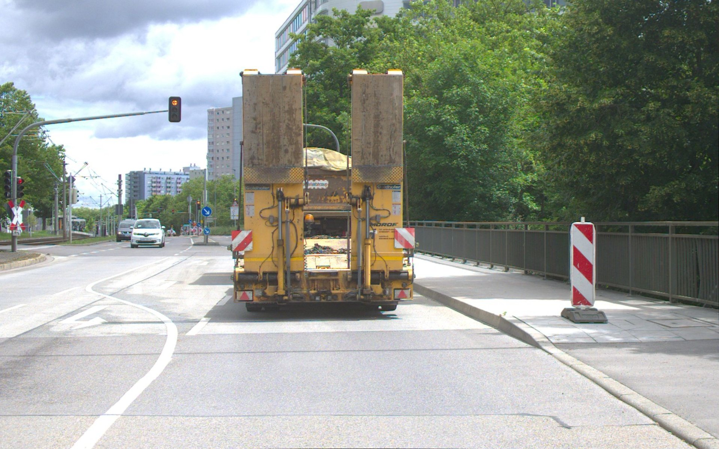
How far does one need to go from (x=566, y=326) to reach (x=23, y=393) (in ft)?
23.4

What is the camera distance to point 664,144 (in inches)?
850

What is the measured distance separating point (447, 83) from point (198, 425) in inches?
1814

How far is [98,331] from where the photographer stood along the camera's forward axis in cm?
1673

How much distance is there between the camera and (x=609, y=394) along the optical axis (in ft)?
35.2

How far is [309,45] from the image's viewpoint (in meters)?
74.1

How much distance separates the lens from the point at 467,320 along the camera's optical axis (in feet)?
60.1

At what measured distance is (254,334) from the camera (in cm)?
1611

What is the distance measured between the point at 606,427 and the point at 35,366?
610cm

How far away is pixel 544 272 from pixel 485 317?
32.7ft

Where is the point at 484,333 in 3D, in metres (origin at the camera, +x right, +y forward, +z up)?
(1.60, 16.09, -1.42)

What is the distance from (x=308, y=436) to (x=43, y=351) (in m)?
6.24

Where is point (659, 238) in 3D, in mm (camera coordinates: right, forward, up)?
(4654, 19768, -284)

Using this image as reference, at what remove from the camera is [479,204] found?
5412 centimetres

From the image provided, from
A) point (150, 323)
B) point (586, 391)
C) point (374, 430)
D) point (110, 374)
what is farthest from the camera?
point (150, 323)

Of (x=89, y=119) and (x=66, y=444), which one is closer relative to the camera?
(x=66, y=444)

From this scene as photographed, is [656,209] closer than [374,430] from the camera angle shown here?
No

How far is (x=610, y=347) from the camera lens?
13.9 meters

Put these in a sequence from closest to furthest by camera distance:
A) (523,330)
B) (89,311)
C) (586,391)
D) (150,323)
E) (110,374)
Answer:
(586,391) < (110,374) < (523,330) < (150,323) < (89,311)

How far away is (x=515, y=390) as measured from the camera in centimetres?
1094

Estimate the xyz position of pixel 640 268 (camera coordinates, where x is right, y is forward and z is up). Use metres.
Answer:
(4.60, 20.85, -0.78)

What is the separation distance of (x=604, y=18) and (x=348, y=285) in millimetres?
7399

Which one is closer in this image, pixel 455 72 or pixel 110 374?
pixel 110 374
